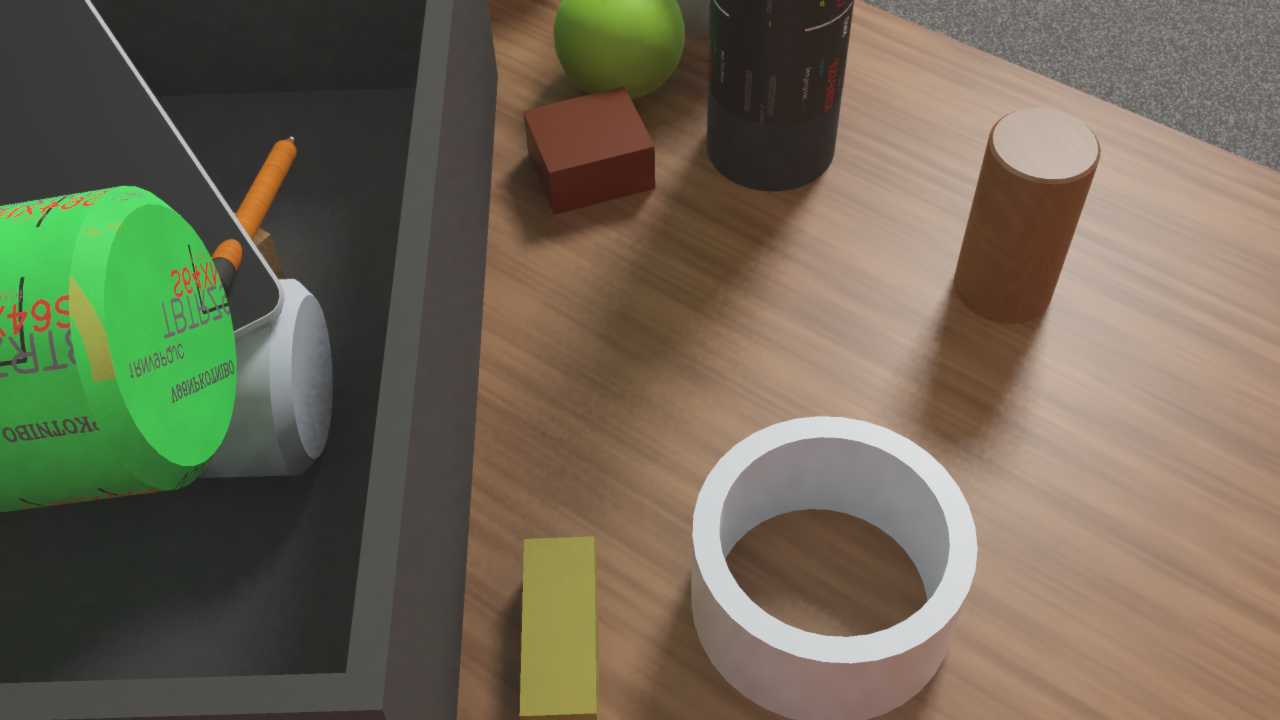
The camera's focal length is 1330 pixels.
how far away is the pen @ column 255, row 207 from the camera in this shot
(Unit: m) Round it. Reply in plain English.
Approximately 0.49m.
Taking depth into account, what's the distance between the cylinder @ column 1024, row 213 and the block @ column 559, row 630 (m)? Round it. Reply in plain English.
Estimated: 0.23m.
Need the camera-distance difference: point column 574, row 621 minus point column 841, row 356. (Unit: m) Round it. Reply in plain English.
About -0.10m.
